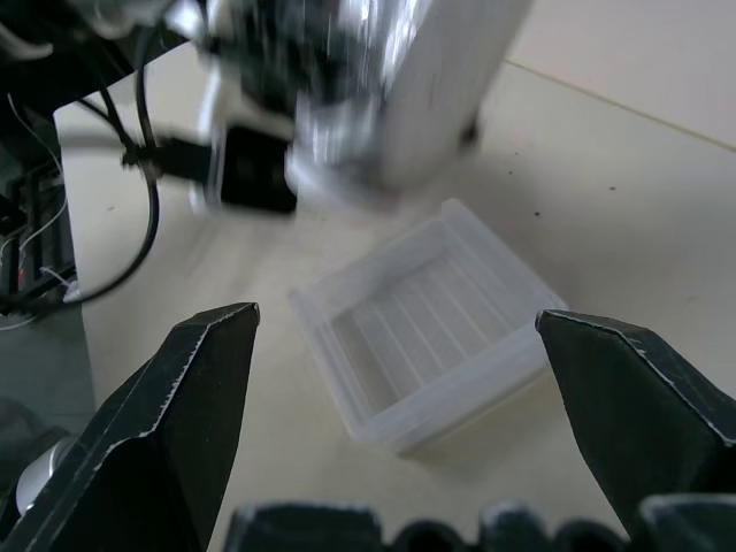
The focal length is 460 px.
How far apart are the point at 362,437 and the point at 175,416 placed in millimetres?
170

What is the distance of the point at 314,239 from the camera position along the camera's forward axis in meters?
0.32

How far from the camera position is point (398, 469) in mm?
205

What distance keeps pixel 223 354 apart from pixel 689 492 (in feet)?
0.24

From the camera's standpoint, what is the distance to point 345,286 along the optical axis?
282 mm

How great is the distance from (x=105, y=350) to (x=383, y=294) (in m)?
0.19

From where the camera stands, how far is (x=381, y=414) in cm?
22.3

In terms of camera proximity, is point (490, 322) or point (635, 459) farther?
point (490, 322)

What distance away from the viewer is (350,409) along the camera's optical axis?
230mm

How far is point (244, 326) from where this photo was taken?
0.09 metres

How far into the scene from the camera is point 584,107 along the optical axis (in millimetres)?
320

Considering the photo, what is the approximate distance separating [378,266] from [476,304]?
6.6 centimetres

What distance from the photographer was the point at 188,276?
33.0 cm

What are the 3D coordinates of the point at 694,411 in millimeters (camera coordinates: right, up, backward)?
(45, -18, -61)

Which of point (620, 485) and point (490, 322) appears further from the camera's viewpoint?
point (490, 322)

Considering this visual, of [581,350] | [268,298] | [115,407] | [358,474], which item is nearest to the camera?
[115,407]

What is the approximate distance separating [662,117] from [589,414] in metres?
0.29

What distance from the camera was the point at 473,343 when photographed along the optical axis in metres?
0.23

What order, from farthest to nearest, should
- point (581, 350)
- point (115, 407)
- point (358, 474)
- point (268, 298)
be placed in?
point (268, 298), point (358, 474), point (581, 350), point (115, 407)

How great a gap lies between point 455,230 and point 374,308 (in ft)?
0.23

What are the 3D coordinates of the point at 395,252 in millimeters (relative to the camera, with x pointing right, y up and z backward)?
(21, 14, -285)

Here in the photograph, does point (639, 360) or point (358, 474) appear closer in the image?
point (639, 360)

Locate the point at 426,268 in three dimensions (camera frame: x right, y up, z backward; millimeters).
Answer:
(39, 4, -272)
